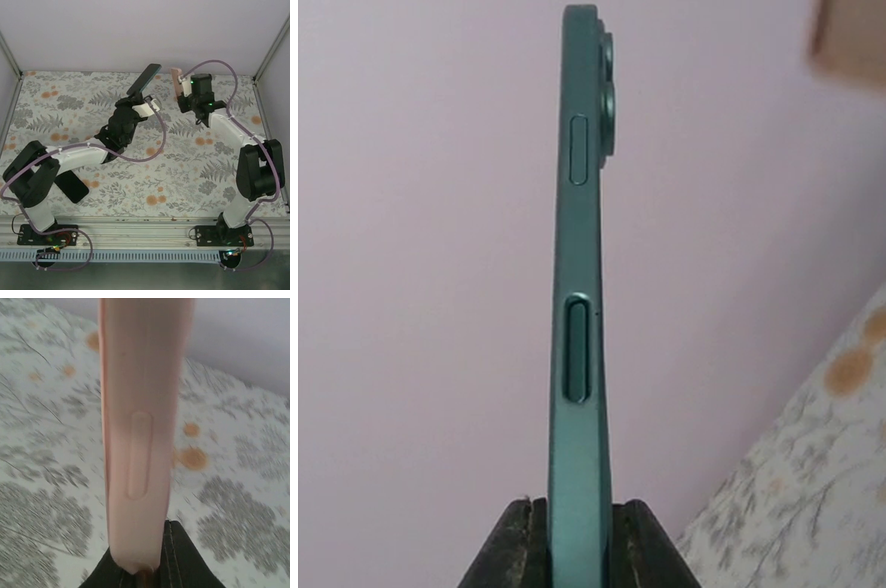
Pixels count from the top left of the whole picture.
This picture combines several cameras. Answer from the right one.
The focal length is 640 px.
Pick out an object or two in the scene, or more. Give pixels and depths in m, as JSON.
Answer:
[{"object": "phone", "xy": [583, 318], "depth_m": 0.094}]

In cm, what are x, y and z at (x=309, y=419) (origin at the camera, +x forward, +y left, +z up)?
(43.2, 19.5, -8.6)

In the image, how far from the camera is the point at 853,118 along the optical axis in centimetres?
45.3

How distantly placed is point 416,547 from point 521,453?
10.9cm

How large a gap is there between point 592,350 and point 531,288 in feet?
1.150

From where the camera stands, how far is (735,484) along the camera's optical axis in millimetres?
489

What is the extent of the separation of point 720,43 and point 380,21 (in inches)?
8.37

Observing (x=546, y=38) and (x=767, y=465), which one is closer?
(x=546, y=38)

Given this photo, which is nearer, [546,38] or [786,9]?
[546,38]

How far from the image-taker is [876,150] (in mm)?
464

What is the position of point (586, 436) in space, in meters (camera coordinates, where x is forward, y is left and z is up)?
(0.085, 0.001, -0.019)

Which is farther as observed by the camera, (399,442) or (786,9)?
(399,442)

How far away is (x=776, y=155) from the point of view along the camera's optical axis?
44.9cm

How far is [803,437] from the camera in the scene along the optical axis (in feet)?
1.501

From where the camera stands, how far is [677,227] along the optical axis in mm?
449

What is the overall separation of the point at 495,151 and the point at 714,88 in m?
0.150

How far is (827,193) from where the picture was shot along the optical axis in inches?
18.31

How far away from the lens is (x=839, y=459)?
0.421 meters
